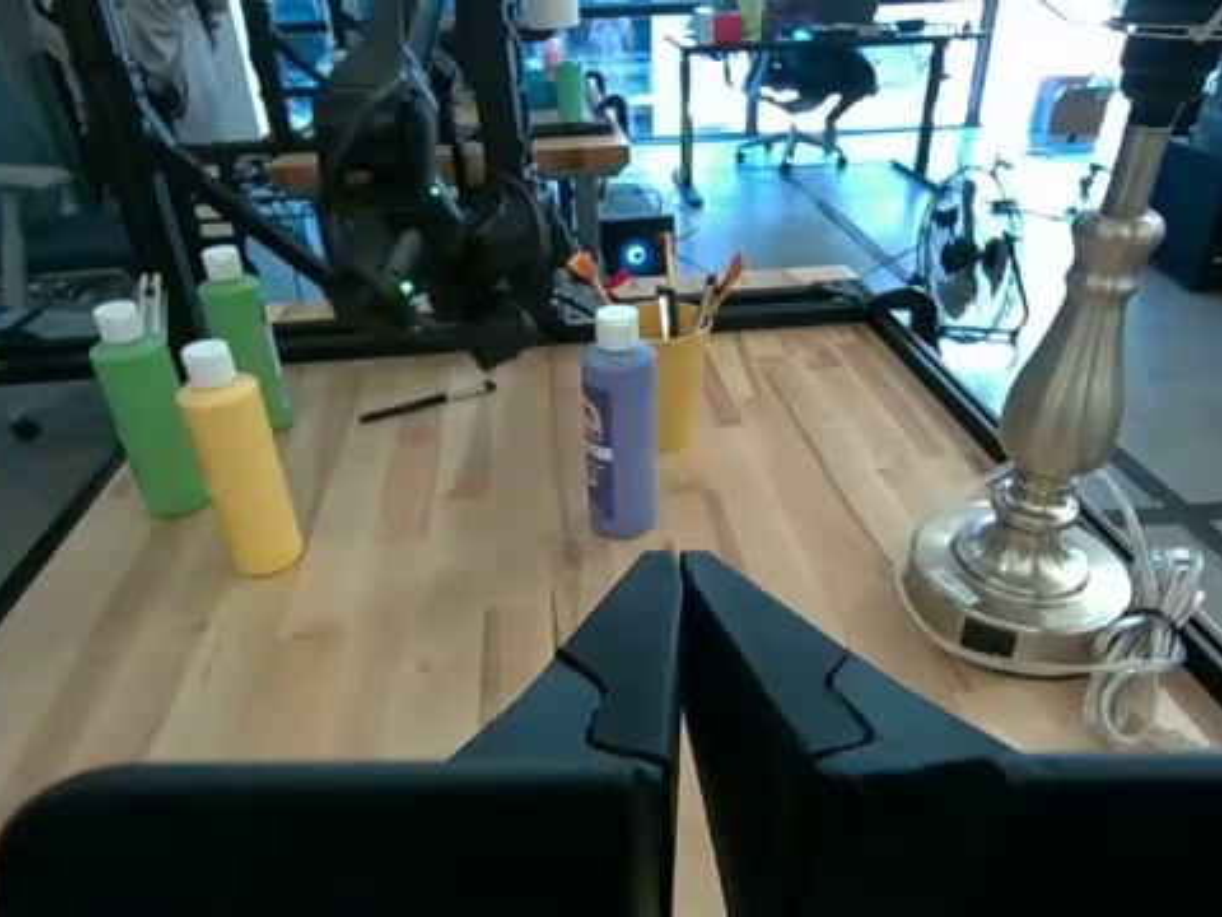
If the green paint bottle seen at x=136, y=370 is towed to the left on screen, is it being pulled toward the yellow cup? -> no
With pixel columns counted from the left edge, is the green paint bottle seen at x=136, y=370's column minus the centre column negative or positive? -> negative
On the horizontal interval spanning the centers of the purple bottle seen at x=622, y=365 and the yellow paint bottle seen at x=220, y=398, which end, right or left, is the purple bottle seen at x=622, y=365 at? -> right
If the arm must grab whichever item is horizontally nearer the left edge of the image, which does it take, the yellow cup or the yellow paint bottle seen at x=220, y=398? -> the yellow paint bottle
